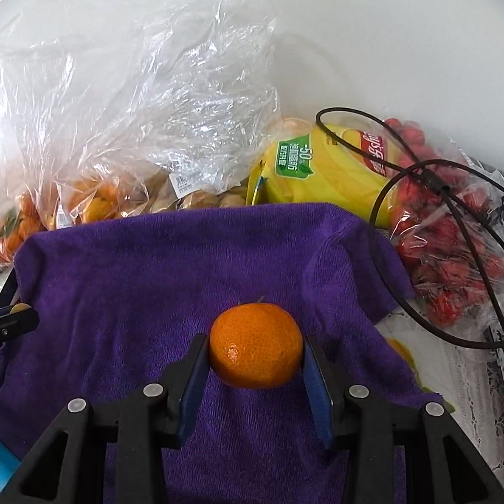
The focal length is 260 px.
Quick check: the bumpy orange located at 256,341 wider than 25 millimetres? Return JSON.

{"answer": true}

Measure the purple towel located at 122,293 to the yellow bag located at 306,167, straight line. I need it in mm. Roughly is fine. Return JSON.

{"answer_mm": 174}

